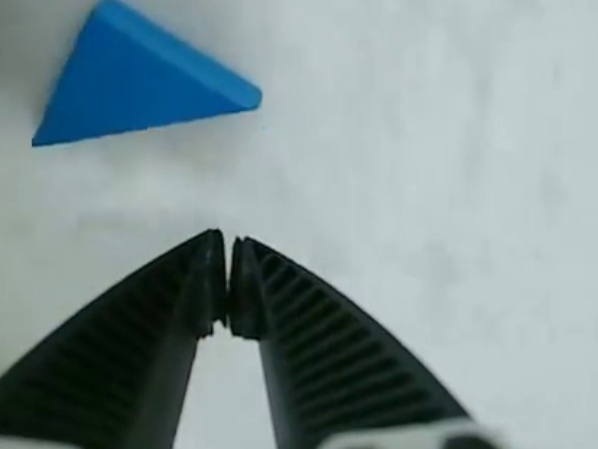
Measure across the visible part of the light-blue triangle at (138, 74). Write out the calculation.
Actual span ≈ 2.4 cm
Edges: (127, 5), (148, 127)
Span in pixels = sqrt((148 - 127)^2 + (127 - 5)^2) = 124 px
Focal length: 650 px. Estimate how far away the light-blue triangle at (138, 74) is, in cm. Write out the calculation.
Distance = focal length * actual span / span in pixels = 650 * 2.4 / 124 = 12.6 cm
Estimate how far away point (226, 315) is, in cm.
12.9
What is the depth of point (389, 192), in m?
0.137
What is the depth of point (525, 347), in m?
0.155
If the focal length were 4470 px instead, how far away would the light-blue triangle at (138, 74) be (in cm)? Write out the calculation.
Distance = focal length * actual span / span in pixels = 4470 * 2.4 / 124 = 86.5 cm
